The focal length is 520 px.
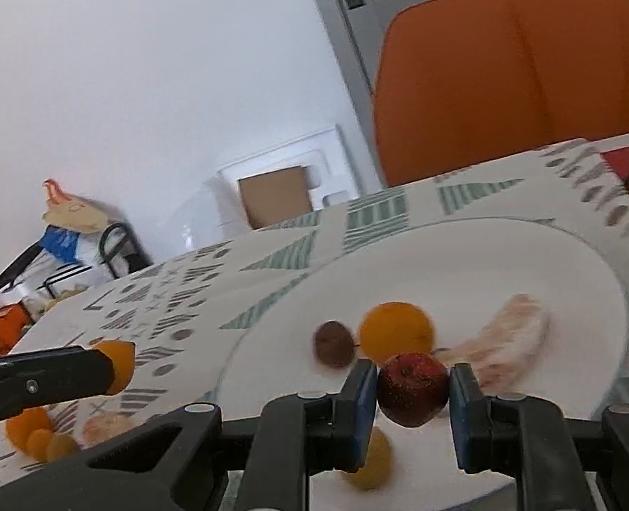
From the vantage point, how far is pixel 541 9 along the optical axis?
63.2 centimetres

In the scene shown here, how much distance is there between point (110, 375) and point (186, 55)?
1684mm

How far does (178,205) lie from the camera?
195.0 cm

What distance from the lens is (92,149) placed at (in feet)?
6.217

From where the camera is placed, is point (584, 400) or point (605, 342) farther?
point (605, 342)

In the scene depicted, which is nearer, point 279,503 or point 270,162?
point 279,503

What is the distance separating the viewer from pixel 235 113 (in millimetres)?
1743

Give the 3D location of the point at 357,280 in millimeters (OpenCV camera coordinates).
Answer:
(27, 16, 326)

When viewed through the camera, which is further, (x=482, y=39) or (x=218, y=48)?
(x=218, y=48)

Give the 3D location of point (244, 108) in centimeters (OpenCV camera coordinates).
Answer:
(-25.2, -49.7, 173.0)

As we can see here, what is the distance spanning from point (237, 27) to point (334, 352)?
1.563 meters

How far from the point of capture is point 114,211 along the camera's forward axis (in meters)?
2.011

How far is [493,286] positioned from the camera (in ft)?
0.924

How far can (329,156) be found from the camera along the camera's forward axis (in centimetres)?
173.4

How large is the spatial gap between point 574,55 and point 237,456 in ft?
2.368

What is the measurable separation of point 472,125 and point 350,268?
0.423m

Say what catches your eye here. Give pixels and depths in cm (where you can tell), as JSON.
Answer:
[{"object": "small yellow fruit", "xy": [370, 461]}, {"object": "plate", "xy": [575, 276], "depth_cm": 23.4}, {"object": "dark red fruit", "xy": [413, 388], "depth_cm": 12.3}]

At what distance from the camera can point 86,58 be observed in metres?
1.719
